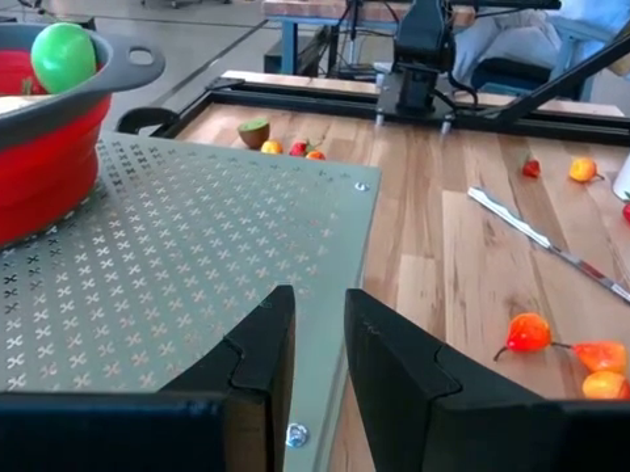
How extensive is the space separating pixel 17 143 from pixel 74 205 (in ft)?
0.230

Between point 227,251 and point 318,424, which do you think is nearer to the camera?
point 318,424

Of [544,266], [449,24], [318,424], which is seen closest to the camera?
[318,424]

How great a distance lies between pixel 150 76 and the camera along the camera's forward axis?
8.29 inches

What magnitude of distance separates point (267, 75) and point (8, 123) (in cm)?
78.1

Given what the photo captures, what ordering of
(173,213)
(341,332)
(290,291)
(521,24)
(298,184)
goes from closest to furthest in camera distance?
(290,291) < (341,332) < (173,213) < (298,184) < (521,24)

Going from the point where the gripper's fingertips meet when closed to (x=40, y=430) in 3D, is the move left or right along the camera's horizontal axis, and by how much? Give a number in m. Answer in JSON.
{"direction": "left", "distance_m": 0.024}

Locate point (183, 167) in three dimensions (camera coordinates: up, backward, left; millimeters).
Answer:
(49, -293, 93)

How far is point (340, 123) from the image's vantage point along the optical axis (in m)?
0.726

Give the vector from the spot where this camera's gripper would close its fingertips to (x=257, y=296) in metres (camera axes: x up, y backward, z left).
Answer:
(-0.009, -0.090, 0.028)

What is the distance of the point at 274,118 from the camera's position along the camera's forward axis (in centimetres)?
73.7

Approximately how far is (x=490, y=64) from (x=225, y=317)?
80.91 inches

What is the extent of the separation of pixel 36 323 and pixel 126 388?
0.058m

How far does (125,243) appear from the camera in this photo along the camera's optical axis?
22.4 centimetres

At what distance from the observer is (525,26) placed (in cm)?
175.4

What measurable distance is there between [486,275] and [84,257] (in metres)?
0.375

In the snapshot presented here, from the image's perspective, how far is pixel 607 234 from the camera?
0.511 meters

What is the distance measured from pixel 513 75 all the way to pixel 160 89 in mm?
2499

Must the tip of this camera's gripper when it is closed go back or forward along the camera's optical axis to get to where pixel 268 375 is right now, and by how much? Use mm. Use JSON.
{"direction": "back", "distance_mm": 47}

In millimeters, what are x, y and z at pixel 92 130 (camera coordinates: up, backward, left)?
(56, -216, 118)

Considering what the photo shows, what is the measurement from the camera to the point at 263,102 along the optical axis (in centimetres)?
76.9

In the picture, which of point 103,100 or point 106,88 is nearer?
point 106,88

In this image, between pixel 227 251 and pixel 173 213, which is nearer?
pixel 227 251

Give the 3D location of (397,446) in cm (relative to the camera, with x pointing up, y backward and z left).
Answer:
(-3.6, -7.2, -1.4)

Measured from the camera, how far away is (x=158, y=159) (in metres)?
0.298

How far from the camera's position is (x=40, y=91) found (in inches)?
10.92

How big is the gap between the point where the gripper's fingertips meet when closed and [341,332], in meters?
0.080
